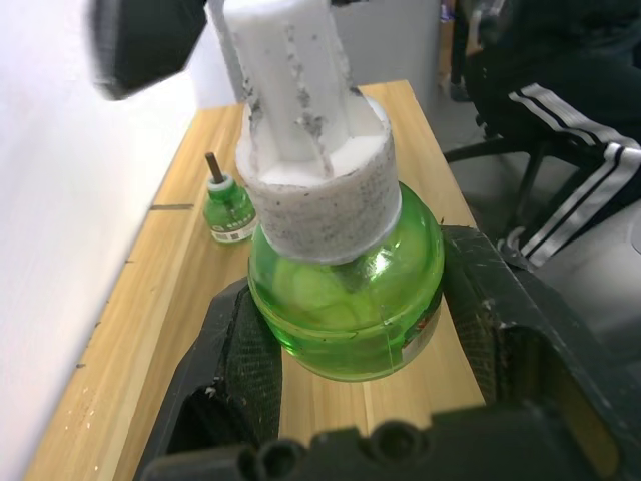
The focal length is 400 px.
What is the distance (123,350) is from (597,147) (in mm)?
934

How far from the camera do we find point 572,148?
0.865 metres

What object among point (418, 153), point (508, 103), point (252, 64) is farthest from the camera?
point (508, 103)

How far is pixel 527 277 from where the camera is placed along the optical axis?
71mm

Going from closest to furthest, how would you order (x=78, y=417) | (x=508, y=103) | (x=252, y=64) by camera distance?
(x=252, y=64)
(x=78, y=417)
(x=508, y=103)

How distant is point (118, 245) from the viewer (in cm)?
34.2

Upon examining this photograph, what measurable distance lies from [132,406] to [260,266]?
0.706 feet

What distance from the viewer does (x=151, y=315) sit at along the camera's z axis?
0.289 meters

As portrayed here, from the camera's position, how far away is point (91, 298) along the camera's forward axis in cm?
30.4

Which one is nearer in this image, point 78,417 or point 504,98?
point 78,417

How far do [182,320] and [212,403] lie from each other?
0.784 feet

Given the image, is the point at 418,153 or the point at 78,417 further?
the point at 418,153

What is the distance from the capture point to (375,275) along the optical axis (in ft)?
0.242

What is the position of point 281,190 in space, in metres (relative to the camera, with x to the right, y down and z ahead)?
(-0.006, -0.008, 0.062)

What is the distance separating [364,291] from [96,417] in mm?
239

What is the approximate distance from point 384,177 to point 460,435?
4.0cm

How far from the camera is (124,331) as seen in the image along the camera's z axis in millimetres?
279

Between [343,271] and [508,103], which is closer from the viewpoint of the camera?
[343,271]

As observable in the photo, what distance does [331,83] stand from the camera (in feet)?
0.194

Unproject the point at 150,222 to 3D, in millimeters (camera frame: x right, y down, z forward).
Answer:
(-155, -15, 359)

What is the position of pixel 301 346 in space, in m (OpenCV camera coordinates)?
(-0.004, 0.022, 0.081)

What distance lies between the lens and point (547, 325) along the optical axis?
6.2 centimetres
